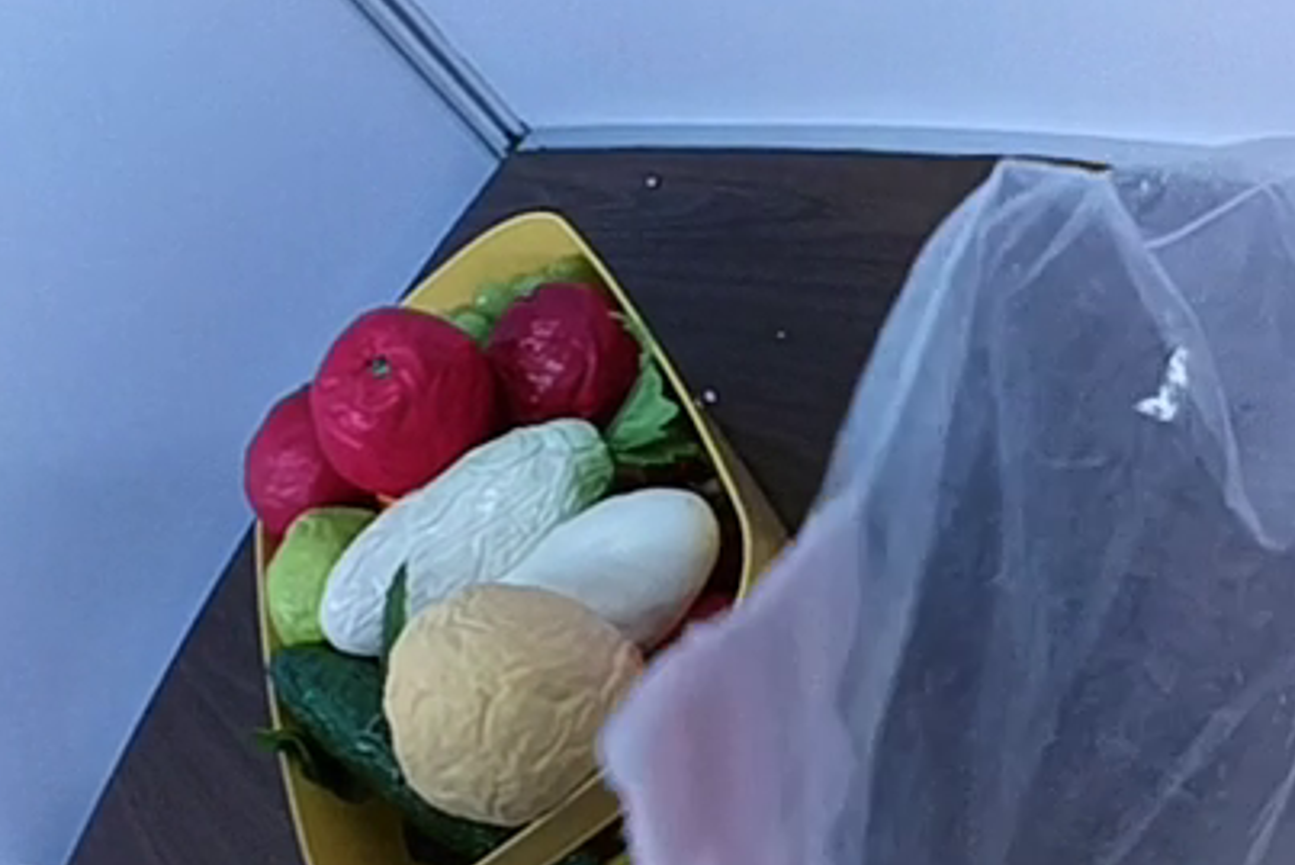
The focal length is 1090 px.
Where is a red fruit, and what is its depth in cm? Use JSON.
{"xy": [400, 393], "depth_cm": 38.1}
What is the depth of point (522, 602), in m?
0.313
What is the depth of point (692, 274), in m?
0.611
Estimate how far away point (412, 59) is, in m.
0.773
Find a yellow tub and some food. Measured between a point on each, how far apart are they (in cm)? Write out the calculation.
Yellow tub: at (358, 860), depth ≈ 37.3 cm
Food: at (509, 676), depth ≈ 29.3 cm
Offset across the image ≈ 11.9 cm
Depth offset = 37.3 − 29.3 = 8.0 cm
Total distance = √(offset across the image² + depth offset²) = √(11.9² + 8.0²) = 14.3 cm
